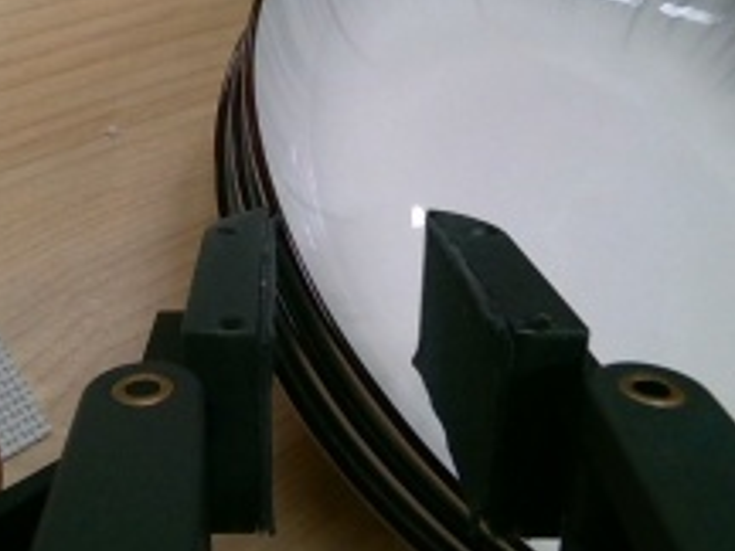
Find the depth of the white plate at [617, 164]. In centimeters, please. -> 20.2 cm or so.
Which lies at a shorter distance from the camera: point [467, 45] or point [661, 426]? -> Should be point [661, 426].
depth from camera for point [256, 450]
In centimeters, please. -> Close to 7.5 cm.
Need the farther of point [535, 42] and point [32, 396] from the camera. -> Point [535, 42] lies farther out.
